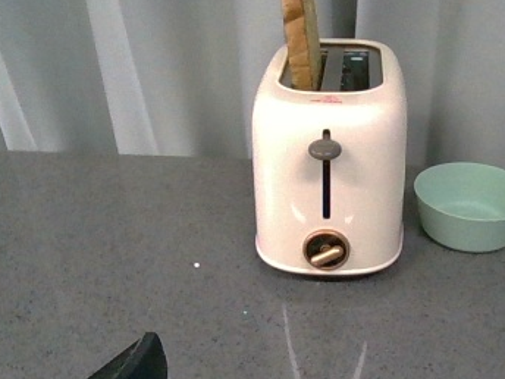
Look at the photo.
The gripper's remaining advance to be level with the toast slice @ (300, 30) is 16.9 inches.
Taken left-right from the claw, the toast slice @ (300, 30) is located 1.7 inches left.
